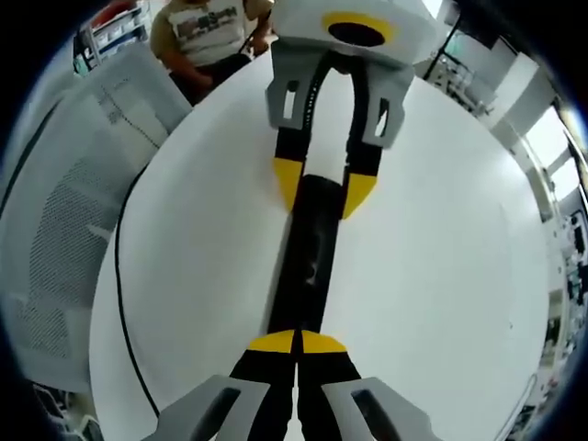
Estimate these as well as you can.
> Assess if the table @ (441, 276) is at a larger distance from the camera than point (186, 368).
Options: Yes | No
Yes
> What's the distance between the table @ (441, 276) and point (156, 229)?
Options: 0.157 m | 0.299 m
0.299 m
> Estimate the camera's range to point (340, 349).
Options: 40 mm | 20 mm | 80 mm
80 mm
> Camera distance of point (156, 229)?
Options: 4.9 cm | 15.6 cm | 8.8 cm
15.6 cm
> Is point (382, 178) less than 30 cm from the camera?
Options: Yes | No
Yes
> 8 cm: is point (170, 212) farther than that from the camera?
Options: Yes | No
Yes
